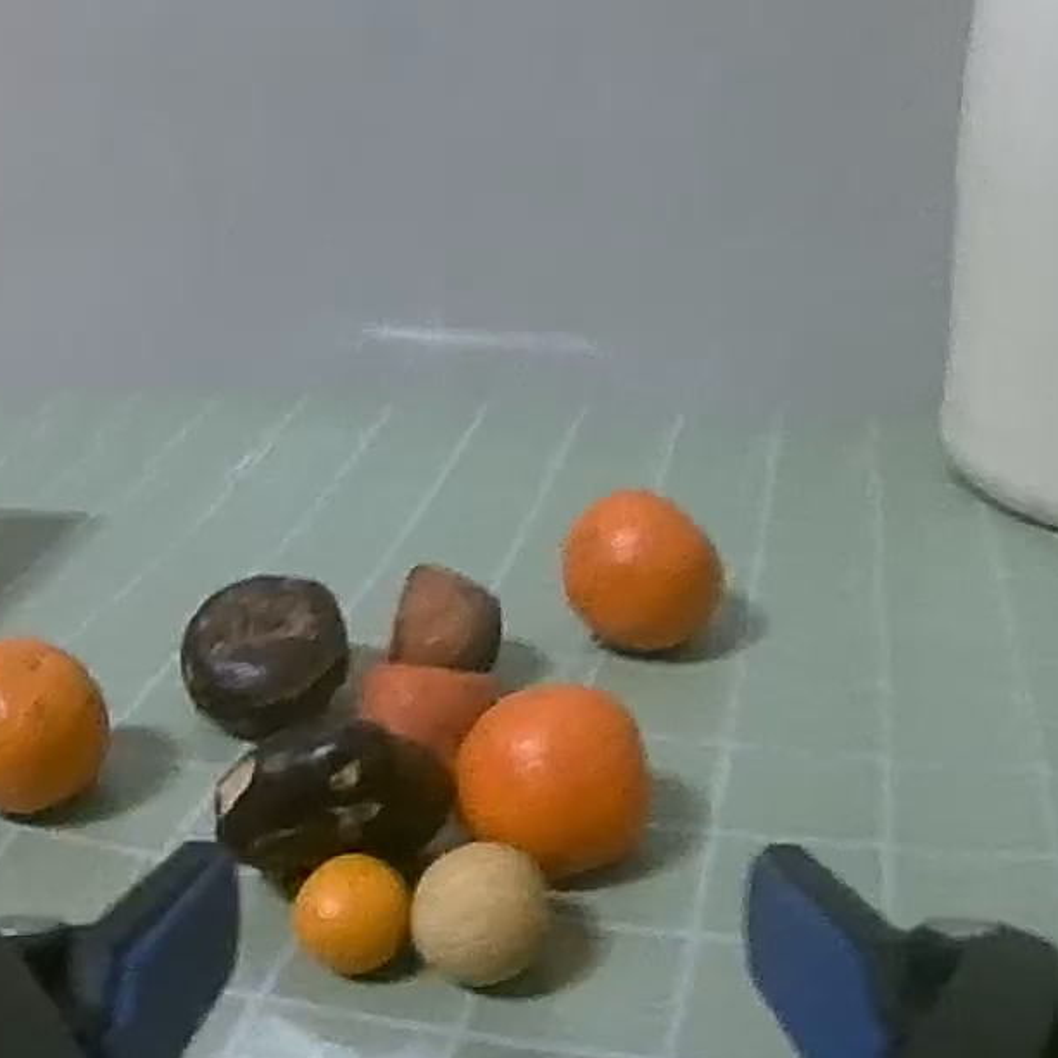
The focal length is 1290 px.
Q: What's the grasp width for the small tan round fruit near (485, 900)?
A: 2.3 centimetres
Q: How far is the small tan round fruit near (485, 900) from where the picture was taken?
A: 21.3 centimetres
Q: I'd like the distance from the camera to the tiny orange fruit near (14, 713).
A: 25.6 centimetres
